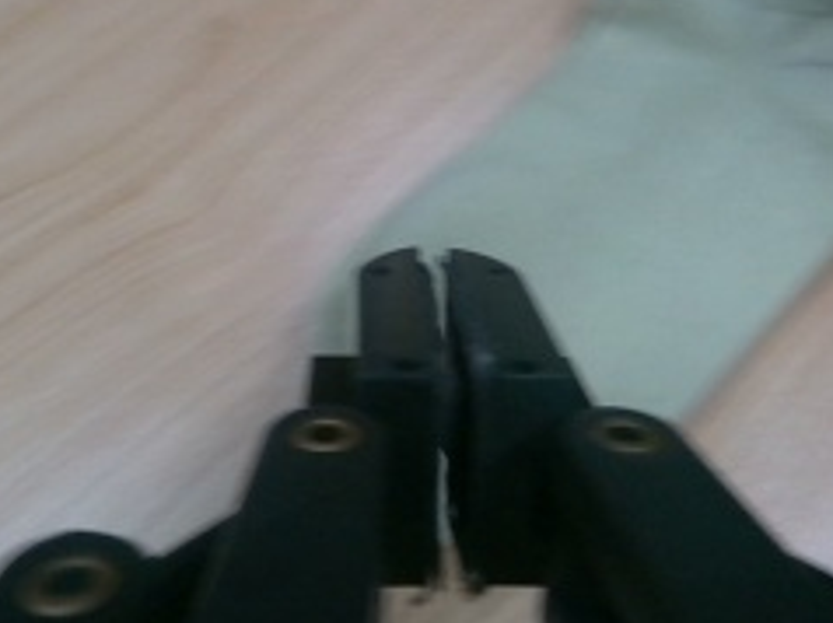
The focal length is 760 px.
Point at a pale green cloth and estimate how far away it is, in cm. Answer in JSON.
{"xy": [750, 96], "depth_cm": 19.1}
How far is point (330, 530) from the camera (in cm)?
6.0
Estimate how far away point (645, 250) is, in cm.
17.4
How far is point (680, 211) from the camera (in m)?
0.178
